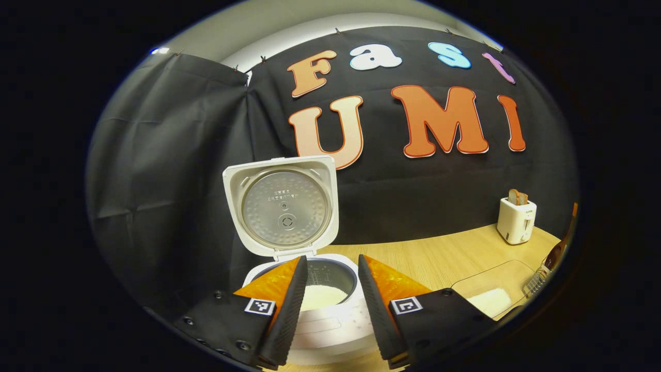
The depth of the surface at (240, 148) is 79.3 centimetres.
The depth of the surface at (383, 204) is 63.1 centimetres.
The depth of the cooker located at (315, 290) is 35.1 centimetres.
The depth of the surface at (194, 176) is 52.3 centimetres.
